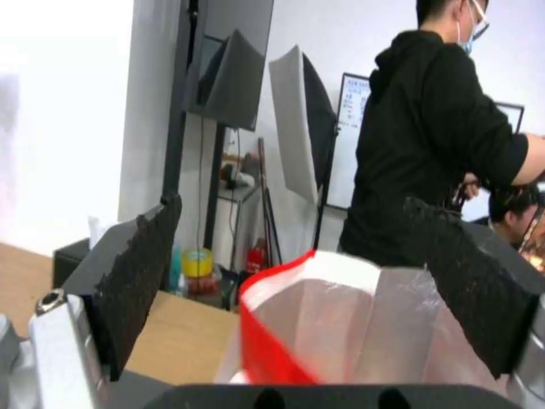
(1) Could you estimate how far point (235, 43) is from the camera? No need to be exact.
Solution: 1.1 m
(2) How far is point (290, 218) from point (235, 43)? No need to be exact.
Solution: 1.8 m
(3) Give me the range from the camera to point (290, 218). No need to be exact.
Solution: 2.7 m
(4) What's the z-distance of point (324, 158) from the camera? No need to be exact.
Solution: 1.8 m
(5) What distance separates point (19, 249) from point (498, 75)? No need to be exact.
Solution: 3.4 m
(6) How far away from the viewer does point (19, 249) sit? No need to be exact.
Solution: 0.7 m
